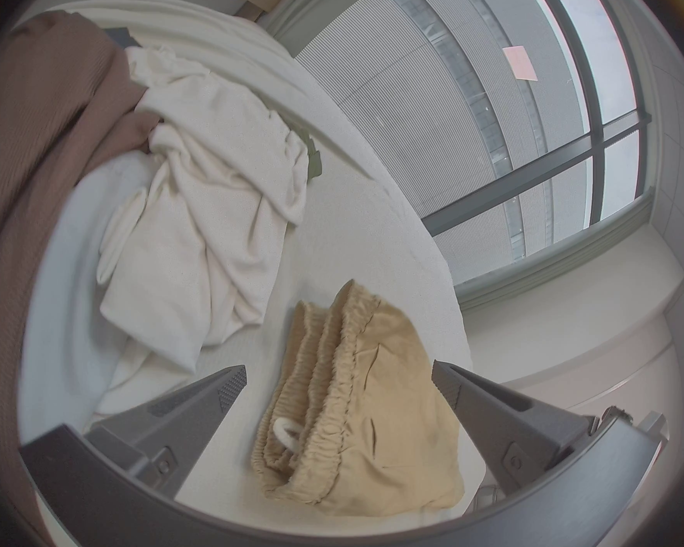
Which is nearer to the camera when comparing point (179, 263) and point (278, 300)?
point (179, 263)

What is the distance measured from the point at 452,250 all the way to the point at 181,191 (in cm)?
171.8

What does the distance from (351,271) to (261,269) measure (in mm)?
154

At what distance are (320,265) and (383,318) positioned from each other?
3.59 inches

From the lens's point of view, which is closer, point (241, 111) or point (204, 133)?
point (204, 133)

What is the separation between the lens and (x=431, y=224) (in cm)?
135.9

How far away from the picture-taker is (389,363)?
215 mm

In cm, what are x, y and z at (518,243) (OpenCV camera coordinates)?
(153.6, -24.5, 138.7)

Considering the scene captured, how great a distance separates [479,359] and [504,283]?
29.04 inches

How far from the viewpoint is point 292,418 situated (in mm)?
115

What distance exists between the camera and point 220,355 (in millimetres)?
111

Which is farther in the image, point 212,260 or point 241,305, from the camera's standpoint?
point 241,305

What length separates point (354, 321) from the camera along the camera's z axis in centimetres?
15.3

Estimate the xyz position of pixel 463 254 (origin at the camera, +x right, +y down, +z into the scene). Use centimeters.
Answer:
(99.9, -15.1, 150.3)

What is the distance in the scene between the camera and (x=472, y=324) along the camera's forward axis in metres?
1.785

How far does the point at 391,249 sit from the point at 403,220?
31.1 cm

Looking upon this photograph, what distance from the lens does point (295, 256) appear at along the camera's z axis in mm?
198

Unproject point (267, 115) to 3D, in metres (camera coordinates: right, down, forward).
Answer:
(-0.087, -0.187, 0.188)

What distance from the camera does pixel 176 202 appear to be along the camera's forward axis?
0.082 meters

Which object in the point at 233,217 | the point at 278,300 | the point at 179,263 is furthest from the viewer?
the point at 278,300

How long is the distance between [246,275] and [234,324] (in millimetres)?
34

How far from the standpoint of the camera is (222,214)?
0.351 feet

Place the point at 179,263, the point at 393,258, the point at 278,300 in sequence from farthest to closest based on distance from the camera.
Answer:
1. the point at 393,258
2. the point at 278,300
3. the point at 179,263
